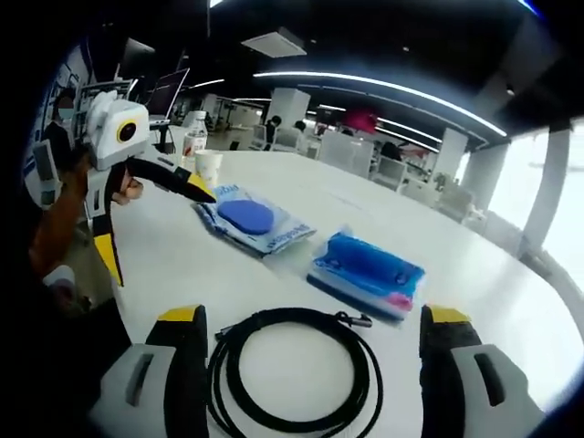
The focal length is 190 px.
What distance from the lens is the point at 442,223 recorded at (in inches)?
28.13

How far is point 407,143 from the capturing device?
14.782 ft

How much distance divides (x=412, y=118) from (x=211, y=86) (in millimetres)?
5636

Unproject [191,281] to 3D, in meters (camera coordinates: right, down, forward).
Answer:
(-0.131, 0.065, 0.176)

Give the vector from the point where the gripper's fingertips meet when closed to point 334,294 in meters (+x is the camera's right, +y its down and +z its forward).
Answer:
(0.017, 0.032, 0.095)

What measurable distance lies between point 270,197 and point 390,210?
409 mm

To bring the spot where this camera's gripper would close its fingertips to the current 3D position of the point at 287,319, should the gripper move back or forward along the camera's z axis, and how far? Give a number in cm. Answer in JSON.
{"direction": "forward", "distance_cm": 4.1}

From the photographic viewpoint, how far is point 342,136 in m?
1.55

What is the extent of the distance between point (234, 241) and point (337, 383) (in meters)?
0.21

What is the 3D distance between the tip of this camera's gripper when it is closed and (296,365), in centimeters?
7.1

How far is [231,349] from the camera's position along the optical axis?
120 mm

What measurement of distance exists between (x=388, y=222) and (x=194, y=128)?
1.844 feet

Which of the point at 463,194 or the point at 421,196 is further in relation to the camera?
the point at 421,196

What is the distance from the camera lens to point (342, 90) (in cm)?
419.9

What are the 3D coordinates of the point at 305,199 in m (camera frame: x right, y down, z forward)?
(-0.014, -0.058, 0.496)

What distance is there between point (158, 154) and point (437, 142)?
5938 mm

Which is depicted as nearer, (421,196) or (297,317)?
(297,317)

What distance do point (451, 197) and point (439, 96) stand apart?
2.42 meters

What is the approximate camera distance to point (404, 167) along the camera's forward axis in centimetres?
249.8

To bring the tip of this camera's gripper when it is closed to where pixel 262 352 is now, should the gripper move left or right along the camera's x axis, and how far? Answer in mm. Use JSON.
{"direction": "left", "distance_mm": 53}

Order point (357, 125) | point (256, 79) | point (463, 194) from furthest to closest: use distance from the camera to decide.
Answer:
point (256, 79) → point (357, 125) → point (463, 194)

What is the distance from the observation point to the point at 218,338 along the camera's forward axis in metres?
0.13

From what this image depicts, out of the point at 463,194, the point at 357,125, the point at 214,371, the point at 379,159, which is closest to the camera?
the point at 214,371

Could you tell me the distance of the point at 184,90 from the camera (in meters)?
3.58

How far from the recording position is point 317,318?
0.566ft

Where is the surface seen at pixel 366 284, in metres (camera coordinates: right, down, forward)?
(0.065, 0.072, 0.212)
